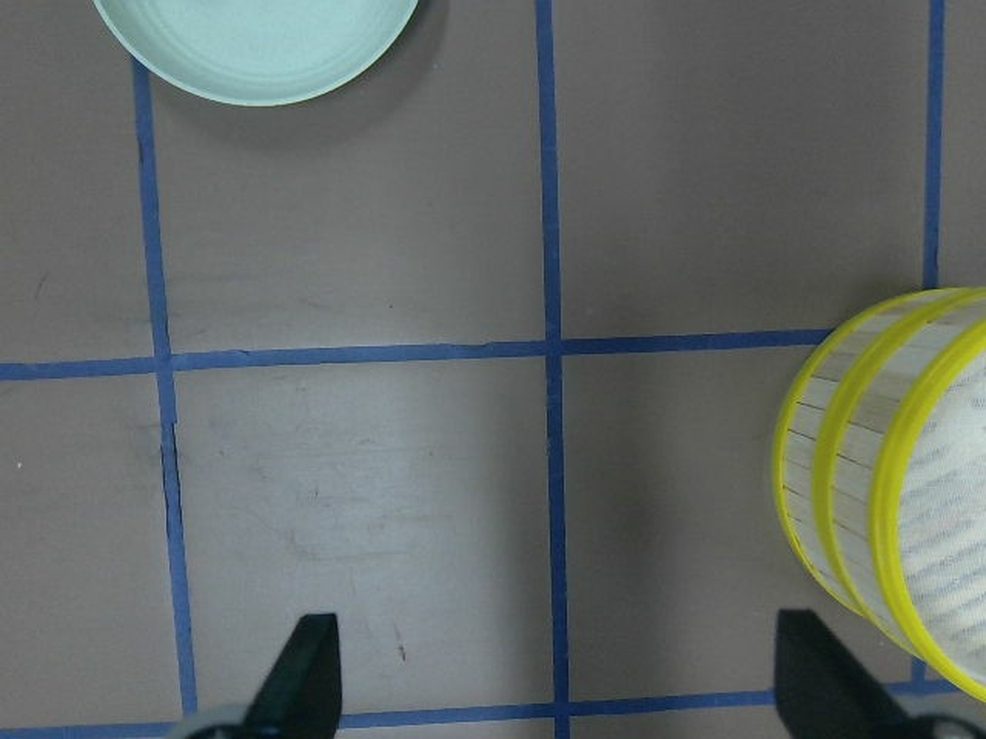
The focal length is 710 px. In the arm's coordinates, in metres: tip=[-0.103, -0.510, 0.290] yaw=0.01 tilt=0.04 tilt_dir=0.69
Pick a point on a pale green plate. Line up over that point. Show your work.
Pale green plate: at (241, 53)
Spot straight below the gripper: (503, 424)
Error right in the image ~ -0.153 m
Error up in the image ~ 0.226 m
Image right, in the arm's axes = (cos(yaw), sin(yaw)) = (cos(0.01), sin(0.01)) = (1.000, 0.010)
Image up, in the arm's axes = (-sin(yaw), cos(yaw)) = (-0.010, 1.000)
Move = error right * image right + error up * image up = -0.153 * (1.000, 0.010) + 0.226 * (-0.010, 1.000) = (-0.155, 0.224) m
Target = tip + move = (-0.103, -0.510) + (-0.155, 0.224) = (-0.258, -0.286) m
Distance to move = sqrt((-0.155)**2 + 0.224**2) = 0.272 m
Lined up before moving (within 0.02 m)? 0.272 >= 0.02, so no
